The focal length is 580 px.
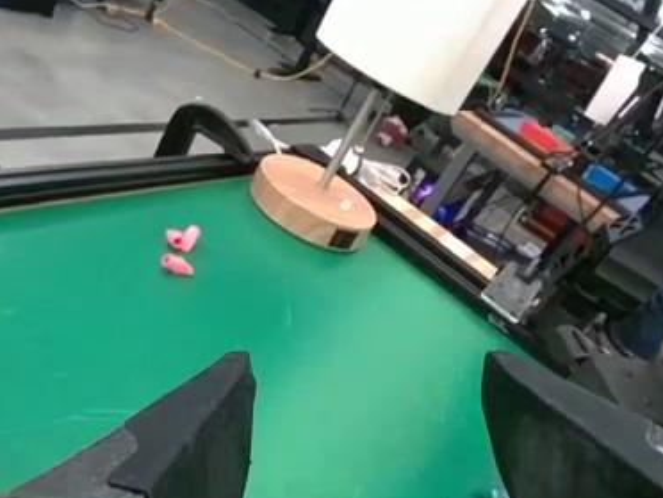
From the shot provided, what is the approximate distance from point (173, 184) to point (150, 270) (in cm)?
13.8

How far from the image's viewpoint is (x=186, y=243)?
0.455 meters

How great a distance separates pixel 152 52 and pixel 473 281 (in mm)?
2563

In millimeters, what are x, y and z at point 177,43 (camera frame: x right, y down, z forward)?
(-834, -1101, 3142)

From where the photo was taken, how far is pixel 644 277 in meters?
0.554

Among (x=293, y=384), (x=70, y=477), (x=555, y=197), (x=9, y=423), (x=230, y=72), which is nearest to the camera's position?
(x=70, y=477)

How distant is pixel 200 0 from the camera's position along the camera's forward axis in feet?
13.419

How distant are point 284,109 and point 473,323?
2667 mm

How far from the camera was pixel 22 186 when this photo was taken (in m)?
0.395

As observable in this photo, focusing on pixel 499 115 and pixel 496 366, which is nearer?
pixel 496 366

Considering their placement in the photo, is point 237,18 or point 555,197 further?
point 237,18

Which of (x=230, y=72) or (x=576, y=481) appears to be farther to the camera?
(x=230, y=72)

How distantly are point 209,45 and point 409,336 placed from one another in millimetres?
3238

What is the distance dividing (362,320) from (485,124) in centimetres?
141.5

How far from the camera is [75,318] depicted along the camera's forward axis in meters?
0.344

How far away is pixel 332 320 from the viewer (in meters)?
0.486

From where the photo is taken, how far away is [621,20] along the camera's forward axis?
328.1 cm

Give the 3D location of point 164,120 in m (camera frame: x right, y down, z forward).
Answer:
(-0.650, -0.497, 2.254)

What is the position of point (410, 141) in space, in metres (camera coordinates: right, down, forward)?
(0.468, -0.632, 3.494)

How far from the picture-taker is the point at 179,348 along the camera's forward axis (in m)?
0.367

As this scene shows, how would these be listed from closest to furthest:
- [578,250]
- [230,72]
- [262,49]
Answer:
[578,250] → [230,72] → [262,49]

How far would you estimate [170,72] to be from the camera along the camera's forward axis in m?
2.712

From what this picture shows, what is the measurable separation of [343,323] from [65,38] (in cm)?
242.5
